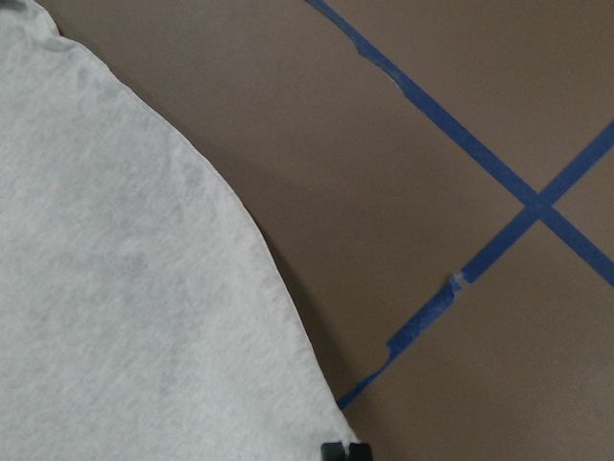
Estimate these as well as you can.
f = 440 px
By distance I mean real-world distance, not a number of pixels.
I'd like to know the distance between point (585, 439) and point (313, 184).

about 0.207 metres

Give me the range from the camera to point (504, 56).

about 0.264 metres

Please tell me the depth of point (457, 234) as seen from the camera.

about 0.259 metres

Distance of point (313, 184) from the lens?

about 0.276 metres

